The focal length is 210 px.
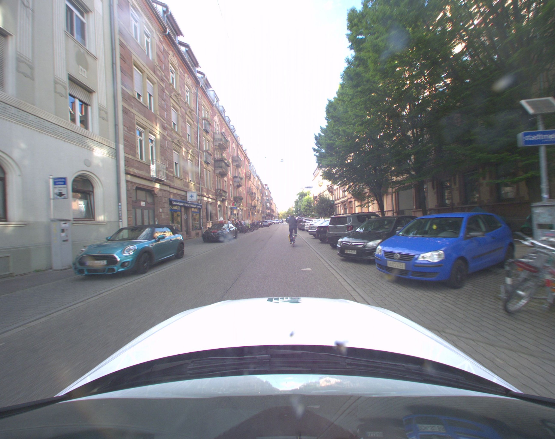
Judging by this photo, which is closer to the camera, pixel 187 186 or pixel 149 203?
pixel 149 203

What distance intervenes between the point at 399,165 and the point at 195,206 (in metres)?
16.4

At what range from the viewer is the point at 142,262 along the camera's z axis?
19.7 feet

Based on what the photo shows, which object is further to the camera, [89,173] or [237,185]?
[237,185]

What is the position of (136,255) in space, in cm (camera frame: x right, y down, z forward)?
(-411, 104, 589)

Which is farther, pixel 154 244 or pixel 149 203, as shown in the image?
pixel 149 203

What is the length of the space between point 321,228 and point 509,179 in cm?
804

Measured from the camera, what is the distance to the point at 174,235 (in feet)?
28.1

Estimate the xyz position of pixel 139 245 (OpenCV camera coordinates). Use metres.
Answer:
(-4.19, 0.80, 6.15)

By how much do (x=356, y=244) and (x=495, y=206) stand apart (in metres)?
10.5

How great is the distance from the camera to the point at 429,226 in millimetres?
6051

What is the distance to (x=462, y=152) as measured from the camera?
681 centimetres

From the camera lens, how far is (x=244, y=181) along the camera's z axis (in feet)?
149

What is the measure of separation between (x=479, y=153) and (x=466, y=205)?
7.16 m

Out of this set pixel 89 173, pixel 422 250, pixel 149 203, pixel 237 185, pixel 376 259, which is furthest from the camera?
pixel 237 185

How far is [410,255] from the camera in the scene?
14.2 ft

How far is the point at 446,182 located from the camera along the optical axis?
15.5 m

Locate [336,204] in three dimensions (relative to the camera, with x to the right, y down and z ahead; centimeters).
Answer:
(1233, -300, 4689)

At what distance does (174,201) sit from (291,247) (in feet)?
31.9

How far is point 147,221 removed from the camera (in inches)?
503

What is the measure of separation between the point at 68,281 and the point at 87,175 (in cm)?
562

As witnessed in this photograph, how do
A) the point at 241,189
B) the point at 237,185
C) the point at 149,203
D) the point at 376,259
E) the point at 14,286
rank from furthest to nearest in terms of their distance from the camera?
the point at 241,189
the point at 237,185
the point at 149,203
the point at 14,286
the point at 376,259

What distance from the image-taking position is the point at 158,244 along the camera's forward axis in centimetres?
699
